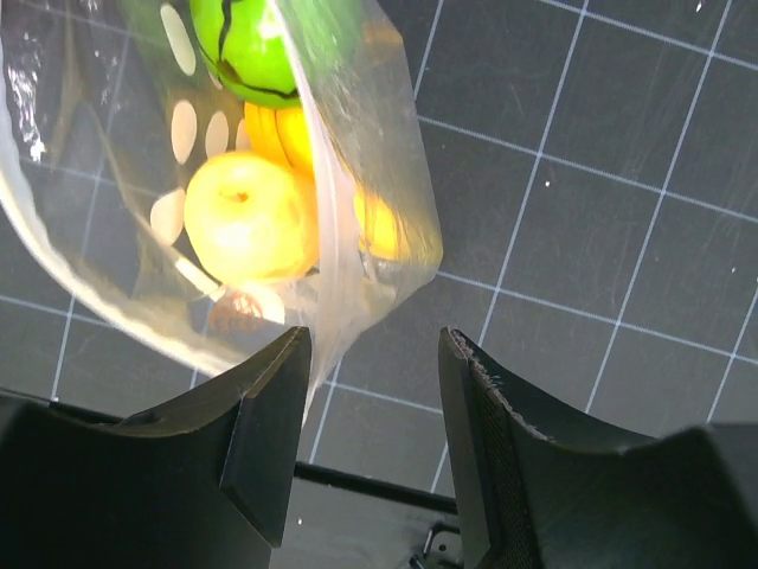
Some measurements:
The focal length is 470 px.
| remaining stroke from the jaw tips to the green fruit at 238,32 (centimeters) | 13.2 |
| the green fruit at 238,32 lateral side relative to the gripper | left |
